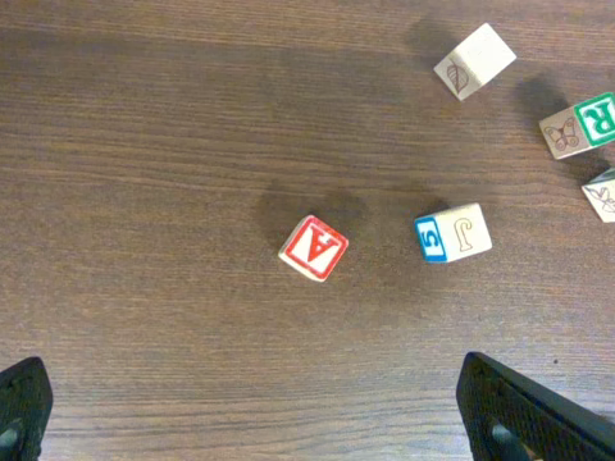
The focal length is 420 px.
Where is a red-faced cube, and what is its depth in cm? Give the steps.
Position in the image: (311, 251)
Edge pixels: (299, 271), (328, 226)
Span in the image = √((328 - 299)² + (271 - 226)²) = 54 px
Real span ≈ 3.2 cm
Distance from the camera = focal length · real span / span in the image = 420 · 3.2 / 54 = 24.9 cm
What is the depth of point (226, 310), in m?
0.274
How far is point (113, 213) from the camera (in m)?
0.275
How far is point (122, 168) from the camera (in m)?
0.278
